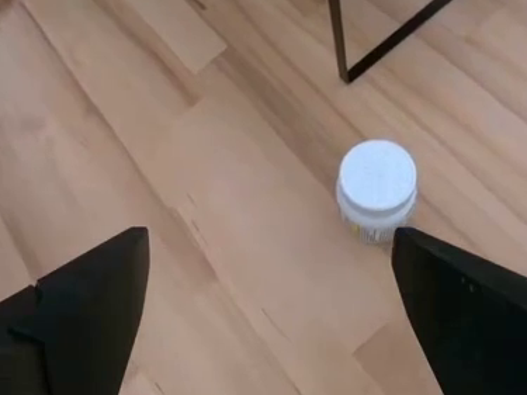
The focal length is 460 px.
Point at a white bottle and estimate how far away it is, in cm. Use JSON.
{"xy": [378, 170], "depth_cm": 26.5}
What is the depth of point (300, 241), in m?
0.36
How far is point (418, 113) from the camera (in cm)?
36.5
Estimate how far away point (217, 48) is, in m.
0.44
